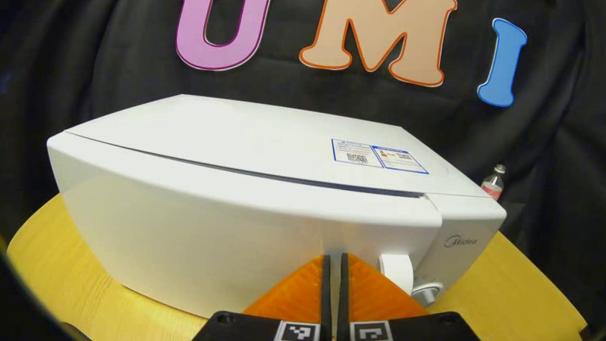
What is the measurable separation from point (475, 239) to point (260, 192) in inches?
6.22

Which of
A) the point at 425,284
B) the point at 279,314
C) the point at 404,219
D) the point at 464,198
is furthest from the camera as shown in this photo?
the point at 425,284

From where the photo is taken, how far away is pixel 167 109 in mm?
261

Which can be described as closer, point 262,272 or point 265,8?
point 262,272

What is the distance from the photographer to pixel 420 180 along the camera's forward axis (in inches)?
6.65

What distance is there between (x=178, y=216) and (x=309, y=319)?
10.0cm

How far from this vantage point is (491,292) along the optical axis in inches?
11.21

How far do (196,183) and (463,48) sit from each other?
0.625 metres

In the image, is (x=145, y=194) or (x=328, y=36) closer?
(x=145, y=194)

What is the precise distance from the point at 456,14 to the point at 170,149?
0.642 meters

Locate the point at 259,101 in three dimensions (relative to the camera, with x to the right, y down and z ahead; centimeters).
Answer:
(-10.7, -18.0, 54.2)

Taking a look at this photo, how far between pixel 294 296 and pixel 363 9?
0.569 m

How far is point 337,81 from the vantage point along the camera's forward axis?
497 millimetres

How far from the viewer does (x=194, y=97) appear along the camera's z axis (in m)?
0.357

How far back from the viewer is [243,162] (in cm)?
15.8

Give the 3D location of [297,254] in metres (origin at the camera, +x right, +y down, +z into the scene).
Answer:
(-0.005, 0.059, 0.141)

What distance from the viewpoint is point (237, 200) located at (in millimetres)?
125

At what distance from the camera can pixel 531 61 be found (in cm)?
38.2

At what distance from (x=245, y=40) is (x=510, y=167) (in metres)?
0.869

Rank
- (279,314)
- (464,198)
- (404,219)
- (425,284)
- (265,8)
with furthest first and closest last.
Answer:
(265,8) > (425,284) > (464,198) > (404,219) > (279,314)

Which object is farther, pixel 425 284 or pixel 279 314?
pixel 425 284

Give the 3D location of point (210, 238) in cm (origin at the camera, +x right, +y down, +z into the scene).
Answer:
(-5.9, 4.9, 14.0)

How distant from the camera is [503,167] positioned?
16.52 inches
